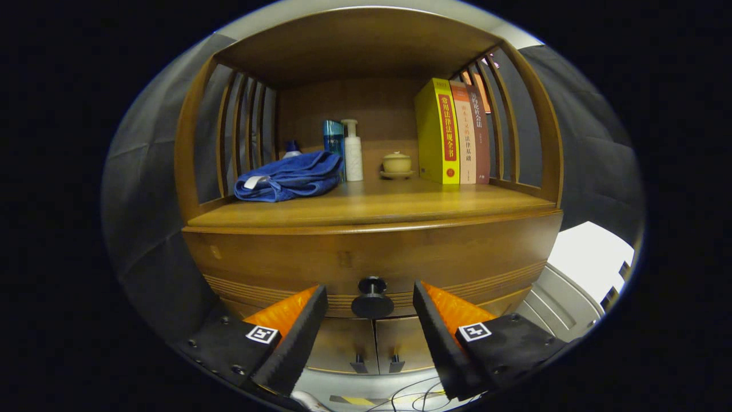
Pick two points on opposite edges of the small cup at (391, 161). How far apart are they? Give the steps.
Actual span: about 6.6 cm
Endpoints: (382, 162), (410, 161)
Span in pixels = sqrt((410 - 382)^2 + (162 - 161)^2) = 28 px
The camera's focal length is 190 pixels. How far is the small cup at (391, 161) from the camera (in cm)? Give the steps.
Depth = focal length * actual span / span in pixels = 190 * 6.6 / 28 = 44.8 cm
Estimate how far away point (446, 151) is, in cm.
32.8
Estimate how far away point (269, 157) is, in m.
0.448
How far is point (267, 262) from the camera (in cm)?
17.5
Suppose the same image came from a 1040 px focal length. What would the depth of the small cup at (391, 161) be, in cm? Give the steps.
Depth = focal length * actual span / span in pixels = 1040 * 6.6 / 28 = 245.1 cm
